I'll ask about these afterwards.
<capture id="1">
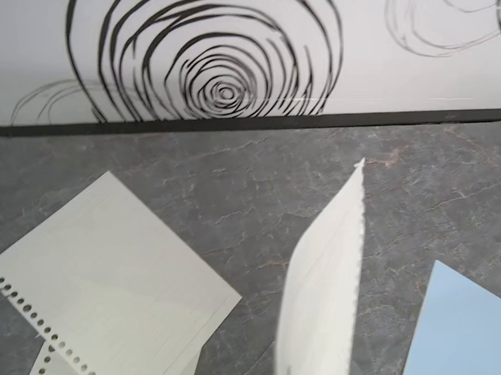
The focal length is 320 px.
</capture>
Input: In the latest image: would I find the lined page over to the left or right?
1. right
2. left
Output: 2.
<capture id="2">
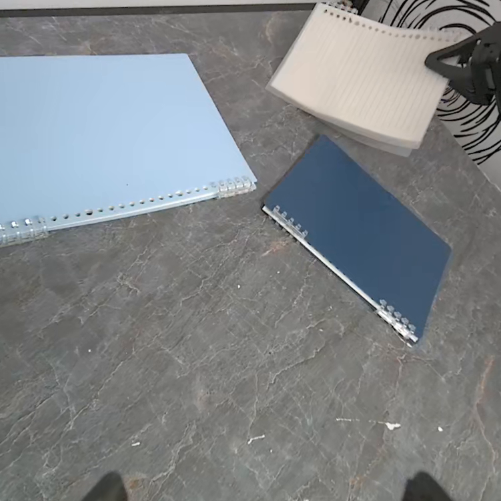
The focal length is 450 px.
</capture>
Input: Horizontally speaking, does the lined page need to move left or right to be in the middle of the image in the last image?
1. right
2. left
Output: 2.
